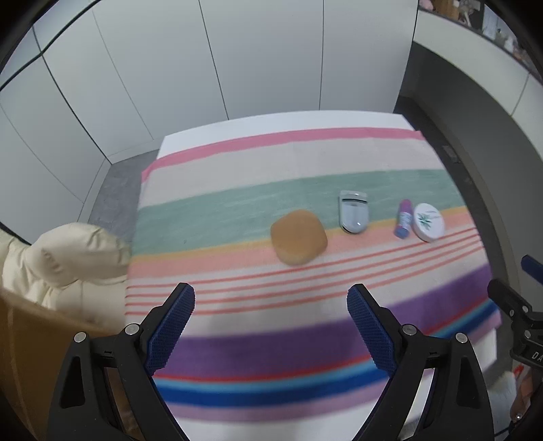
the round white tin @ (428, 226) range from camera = 9 in
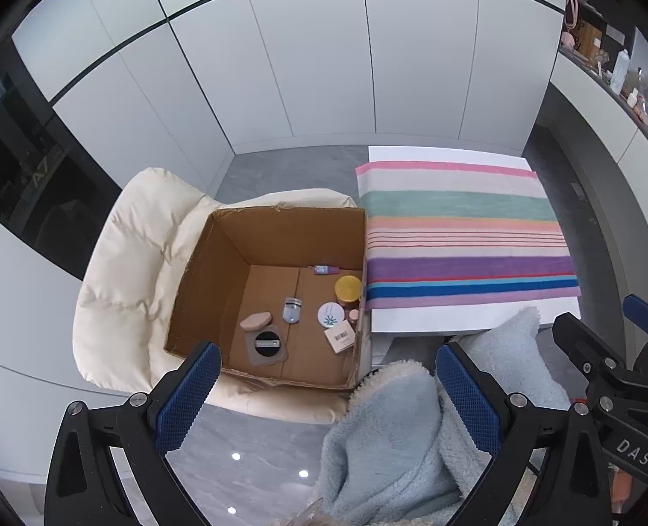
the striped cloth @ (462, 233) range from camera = 22 in
